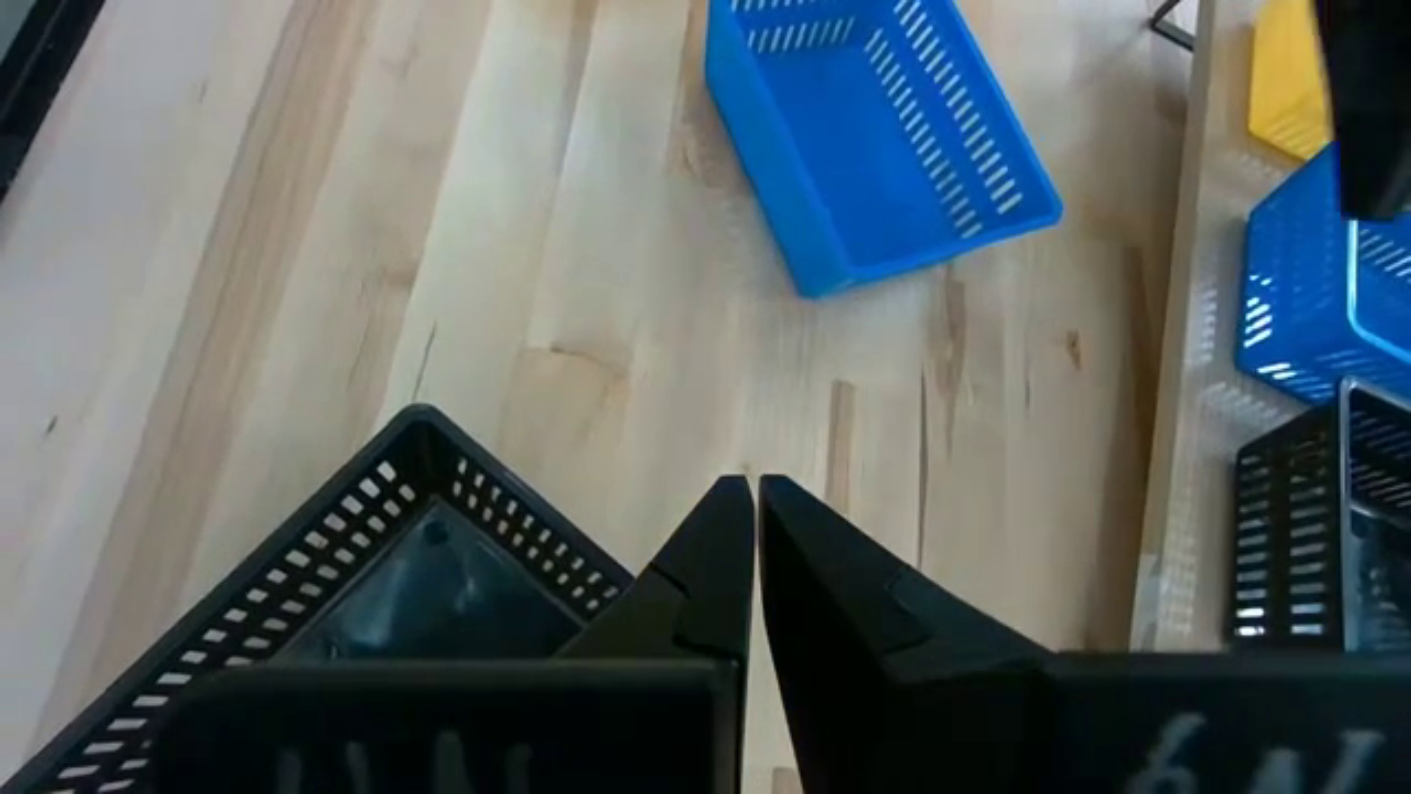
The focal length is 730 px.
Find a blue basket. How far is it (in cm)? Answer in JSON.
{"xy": [889, 157], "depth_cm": 35.0}
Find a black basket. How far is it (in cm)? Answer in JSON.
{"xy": [1319, 581], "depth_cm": 23.3}
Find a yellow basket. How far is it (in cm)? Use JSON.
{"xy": [1290, 124], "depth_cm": 34.6}
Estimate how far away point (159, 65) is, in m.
0.273
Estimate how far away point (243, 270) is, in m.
0.260
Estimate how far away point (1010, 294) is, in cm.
34.8
